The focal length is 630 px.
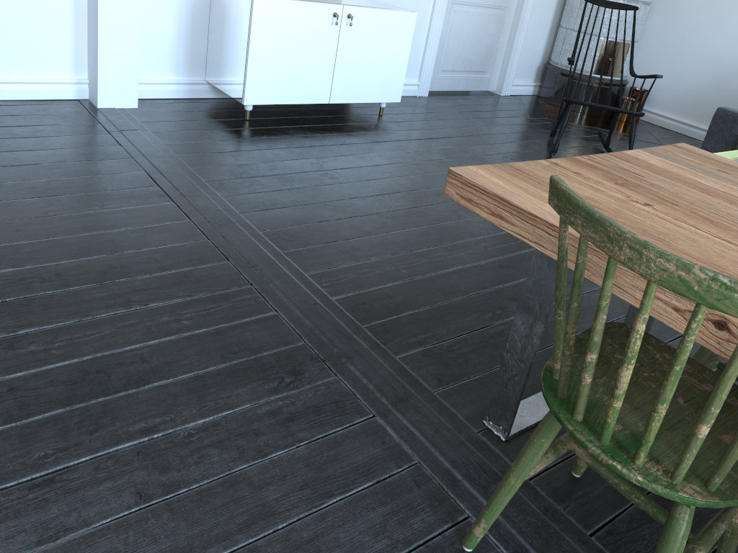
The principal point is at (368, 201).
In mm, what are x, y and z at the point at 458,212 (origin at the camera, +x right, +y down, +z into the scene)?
(431, 54, 3051)

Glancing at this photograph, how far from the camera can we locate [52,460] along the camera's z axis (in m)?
1.35

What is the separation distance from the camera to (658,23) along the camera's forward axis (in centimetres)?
572

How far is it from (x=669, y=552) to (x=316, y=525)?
67 centimetres

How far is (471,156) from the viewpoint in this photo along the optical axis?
12.9 feet

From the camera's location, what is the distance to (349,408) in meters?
1.66

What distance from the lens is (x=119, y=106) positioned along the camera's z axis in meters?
3.63

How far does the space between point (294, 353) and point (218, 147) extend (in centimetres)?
175

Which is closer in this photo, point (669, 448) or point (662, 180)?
point (669, 448)

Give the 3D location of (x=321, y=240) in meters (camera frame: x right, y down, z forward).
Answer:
(-0.19, 0.16, 2.53)

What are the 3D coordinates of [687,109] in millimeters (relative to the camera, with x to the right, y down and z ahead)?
(2807, -811, 5599)

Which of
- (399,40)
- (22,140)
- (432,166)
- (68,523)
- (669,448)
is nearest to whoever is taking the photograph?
(669,448)

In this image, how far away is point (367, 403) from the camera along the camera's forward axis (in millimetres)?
1687

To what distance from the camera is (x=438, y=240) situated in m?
2.71

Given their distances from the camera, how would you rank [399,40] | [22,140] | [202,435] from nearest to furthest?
[202,435] → [22,140] → [399,40]

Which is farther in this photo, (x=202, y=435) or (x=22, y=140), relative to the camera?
(x=22, y=140)

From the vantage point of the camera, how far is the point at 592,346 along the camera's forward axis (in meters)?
1.01

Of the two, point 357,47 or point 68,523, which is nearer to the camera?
point 68,523

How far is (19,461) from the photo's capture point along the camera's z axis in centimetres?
134

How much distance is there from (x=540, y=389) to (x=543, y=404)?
3.5 inches

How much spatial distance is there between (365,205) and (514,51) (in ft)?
11.1

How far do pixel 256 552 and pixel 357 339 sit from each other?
771 millimetres

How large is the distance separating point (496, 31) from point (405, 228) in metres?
3.40
